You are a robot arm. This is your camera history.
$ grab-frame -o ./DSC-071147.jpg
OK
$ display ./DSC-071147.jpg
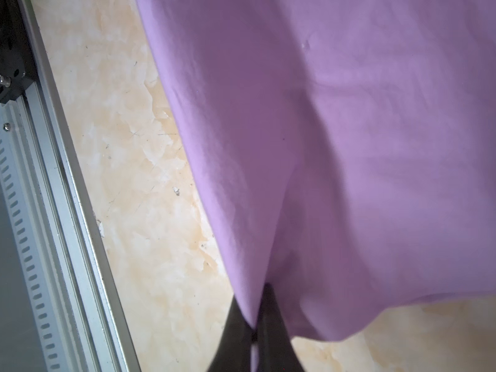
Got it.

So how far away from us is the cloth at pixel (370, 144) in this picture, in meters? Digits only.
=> 0.114
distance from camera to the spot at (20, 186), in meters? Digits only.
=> 0.258
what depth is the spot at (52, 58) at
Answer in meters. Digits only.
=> 0.238
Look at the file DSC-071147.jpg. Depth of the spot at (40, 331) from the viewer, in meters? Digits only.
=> 0.253
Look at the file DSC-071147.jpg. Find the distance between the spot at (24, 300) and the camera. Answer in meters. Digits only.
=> 0.263
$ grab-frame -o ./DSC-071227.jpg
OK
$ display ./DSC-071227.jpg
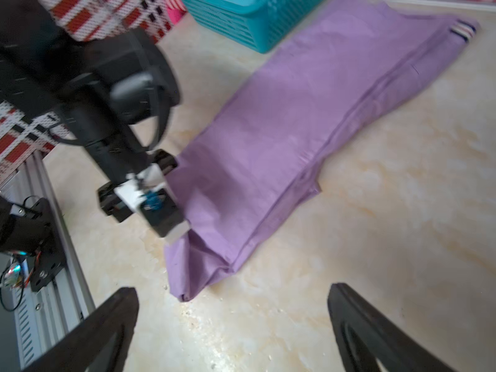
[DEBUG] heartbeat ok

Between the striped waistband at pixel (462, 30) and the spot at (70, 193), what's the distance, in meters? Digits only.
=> 0.764
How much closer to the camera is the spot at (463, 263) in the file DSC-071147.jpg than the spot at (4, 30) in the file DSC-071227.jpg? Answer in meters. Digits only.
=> 0.023
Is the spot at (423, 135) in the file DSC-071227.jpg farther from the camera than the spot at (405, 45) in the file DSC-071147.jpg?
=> Yes.
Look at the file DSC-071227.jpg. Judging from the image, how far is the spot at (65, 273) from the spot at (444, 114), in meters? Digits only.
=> 0.637
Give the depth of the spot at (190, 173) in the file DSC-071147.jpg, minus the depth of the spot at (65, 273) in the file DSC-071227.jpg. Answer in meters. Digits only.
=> -0.171
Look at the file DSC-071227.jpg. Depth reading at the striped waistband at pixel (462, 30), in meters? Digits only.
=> 0.338
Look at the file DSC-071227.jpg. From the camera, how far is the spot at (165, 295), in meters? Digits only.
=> 0.291
